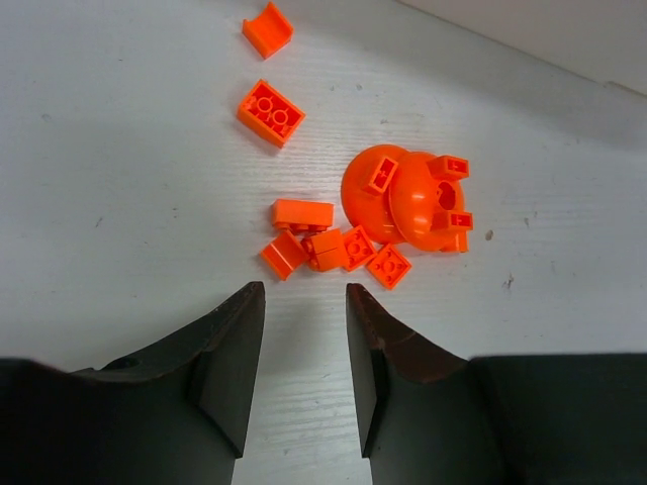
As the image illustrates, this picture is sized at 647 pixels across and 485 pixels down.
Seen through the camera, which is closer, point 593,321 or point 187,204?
point 187,204

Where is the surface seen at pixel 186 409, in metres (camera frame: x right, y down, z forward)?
(-0.023, 0.027, 0.066)

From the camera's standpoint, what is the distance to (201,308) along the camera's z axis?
16.5 cm

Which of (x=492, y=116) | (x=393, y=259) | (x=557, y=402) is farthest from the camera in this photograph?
(x=492, y=116)

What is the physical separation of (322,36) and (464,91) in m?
0.077

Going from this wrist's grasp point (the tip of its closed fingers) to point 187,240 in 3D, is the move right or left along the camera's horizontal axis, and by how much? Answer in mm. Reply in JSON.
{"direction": "left", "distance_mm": 52}

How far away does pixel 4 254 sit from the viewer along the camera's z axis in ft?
0.486

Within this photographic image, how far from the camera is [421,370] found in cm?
6.9

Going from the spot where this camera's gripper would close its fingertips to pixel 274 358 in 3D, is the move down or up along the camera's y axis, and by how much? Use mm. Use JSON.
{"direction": "down", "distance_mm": 32}

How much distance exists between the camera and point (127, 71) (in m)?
0.161

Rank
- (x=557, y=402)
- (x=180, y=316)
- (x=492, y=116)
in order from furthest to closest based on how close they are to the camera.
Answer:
1. (x=492, y=116)
2. (x=180, y=316)
3. (x=557, y=402)

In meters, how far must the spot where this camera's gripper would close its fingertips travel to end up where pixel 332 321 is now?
0.036

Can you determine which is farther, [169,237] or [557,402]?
[169,237]

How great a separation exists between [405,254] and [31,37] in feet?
0.587

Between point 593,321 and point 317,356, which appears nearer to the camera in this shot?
point 317,356

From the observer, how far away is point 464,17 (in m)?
0.191

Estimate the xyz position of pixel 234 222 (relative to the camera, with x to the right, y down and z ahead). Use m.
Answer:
(-0.039, -0.011, 0.170)

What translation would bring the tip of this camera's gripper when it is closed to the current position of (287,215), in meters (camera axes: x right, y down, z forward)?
(-0.010, -0.029, 0.012)

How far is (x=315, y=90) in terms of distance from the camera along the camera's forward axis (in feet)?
0.595

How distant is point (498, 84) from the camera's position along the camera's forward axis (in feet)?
0.678

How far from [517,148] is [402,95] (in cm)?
6.9

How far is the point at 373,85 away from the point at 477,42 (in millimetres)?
65

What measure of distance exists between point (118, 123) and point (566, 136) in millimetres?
225

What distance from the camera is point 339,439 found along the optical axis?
178mm

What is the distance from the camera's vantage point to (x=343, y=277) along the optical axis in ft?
0.595

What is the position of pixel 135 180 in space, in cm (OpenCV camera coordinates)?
(-7.8, -2.8, 16.1)

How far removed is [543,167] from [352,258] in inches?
4.74
